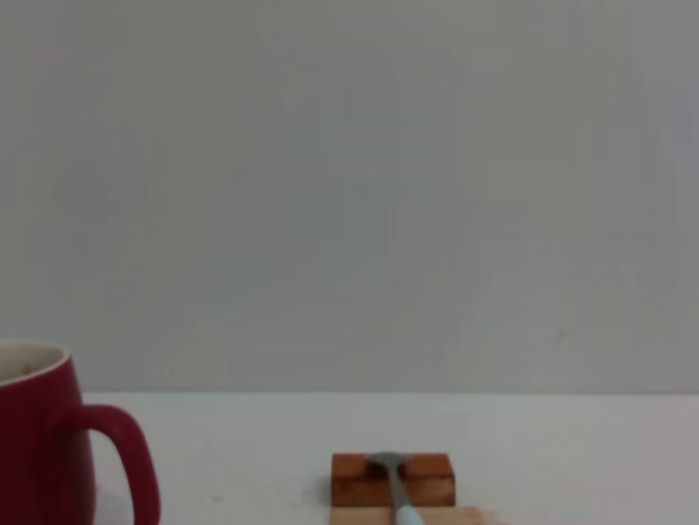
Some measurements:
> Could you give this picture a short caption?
Mug and spoon on a tabletop
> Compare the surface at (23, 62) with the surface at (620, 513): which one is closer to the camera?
The surface at (620, 513)
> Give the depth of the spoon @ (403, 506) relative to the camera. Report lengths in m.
0.334 m
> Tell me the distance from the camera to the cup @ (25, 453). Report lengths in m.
0.271 m
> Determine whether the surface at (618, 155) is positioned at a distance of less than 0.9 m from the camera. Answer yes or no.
Yes
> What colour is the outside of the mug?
Dark red
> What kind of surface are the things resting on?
They are resting on a plain white surface in front of a pale wall or panel.
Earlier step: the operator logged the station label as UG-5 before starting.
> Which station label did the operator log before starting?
The operator logged the station label UG-5.
